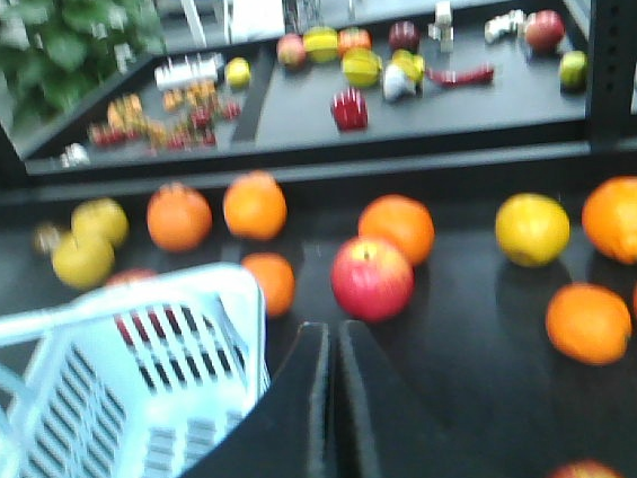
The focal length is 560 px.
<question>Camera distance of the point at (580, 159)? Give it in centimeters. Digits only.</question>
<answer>75.1</answer>
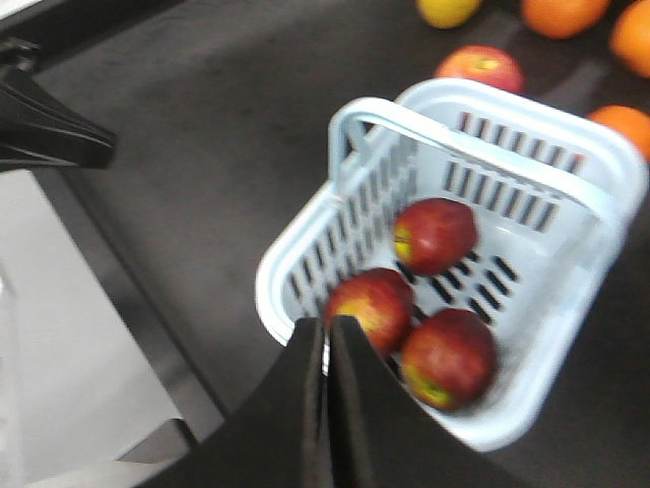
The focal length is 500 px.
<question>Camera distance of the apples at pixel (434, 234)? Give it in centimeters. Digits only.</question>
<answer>44.8</answer>
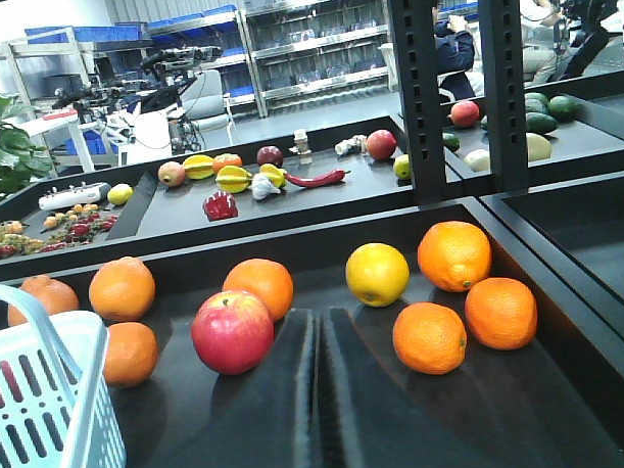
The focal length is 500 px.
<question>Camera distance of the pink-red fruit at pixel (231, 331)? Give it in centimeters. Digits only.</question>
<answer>57.8</answer>
